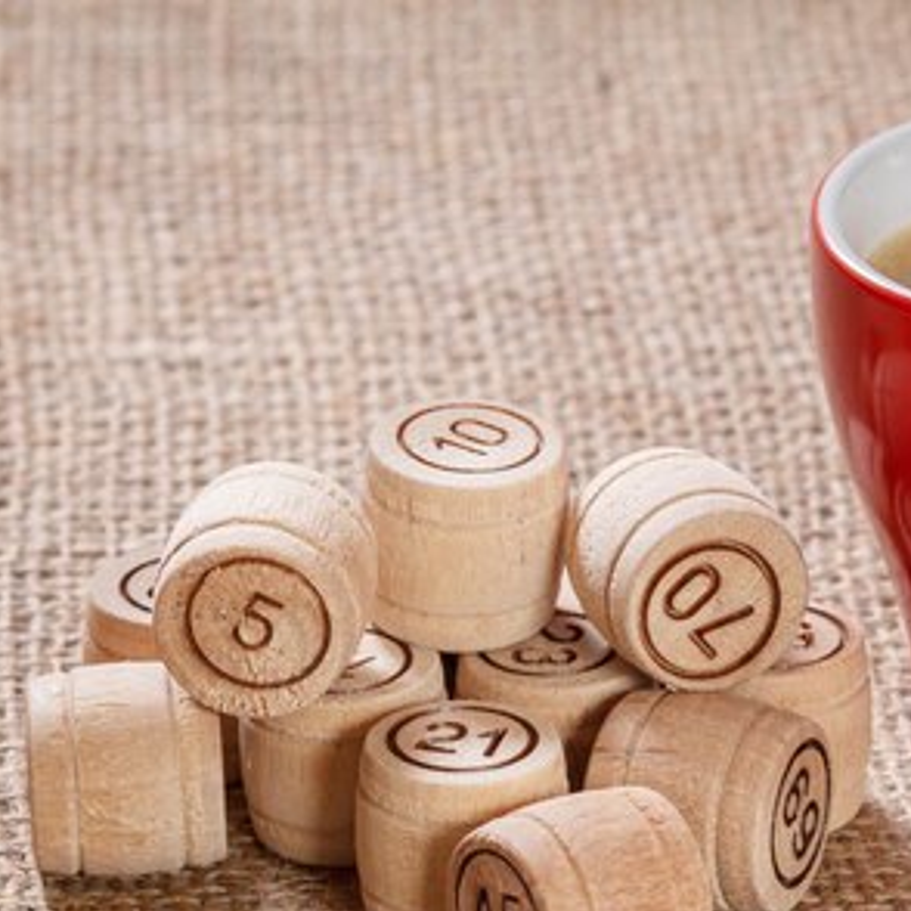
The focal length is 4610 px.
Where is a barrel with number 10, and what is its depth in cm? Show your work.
Location: (466, 525)
Edge pixels: (463, 649), (469, 404)
Apparent size = √((469 − 463)² + (649 − 404)²) = 245 px
Actual size ≈ 2.4 cm
Distance = focal length × actual size / apparent size = 4610 × 2.4 / 245 = 45.2 cm
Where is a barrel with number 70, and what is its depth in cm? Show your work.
Location: (686, 568)
Edge pixels: (599, 472), (770, 664)
Apparent size = √((770 − 599)² + (664 − 472)²) = 257 px
Actual size ≈ 2.4 cm
Distance = focal length × actual size / apparent size = 4610 × 2.4 / 257 = 43.1 cm
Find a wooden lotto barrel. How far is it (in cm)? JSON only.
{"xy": [580, 903], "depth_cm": 42.0}
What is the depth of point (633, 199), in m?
0.593
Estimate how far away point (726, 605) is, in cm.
44.1
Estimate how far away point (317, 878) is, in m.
0.451
